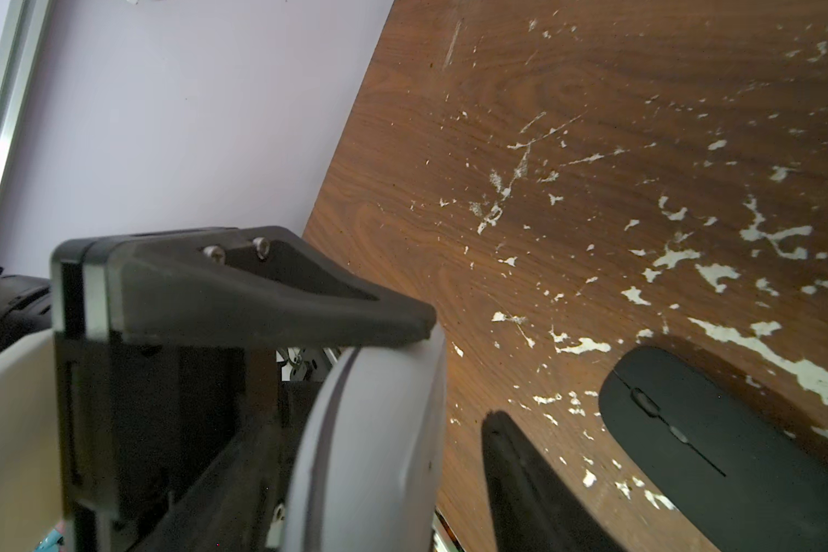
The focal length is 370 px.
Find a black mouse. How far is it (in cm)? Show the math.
Position in the image: (757, 494)
Opposite edges: (704, 534), (779, 432)
Size in the image = sqrt((779 - 704)^2 + (534 - 432)^2) = 127 px
True size: about 5.4 cm
Depth = focal length * true size / size in the image = 370 * 5.4 / 127 = 15.7 cm
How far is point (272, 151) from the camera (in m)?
0.58
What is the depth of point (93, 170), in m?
0.48
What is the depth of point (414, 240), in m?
0.39
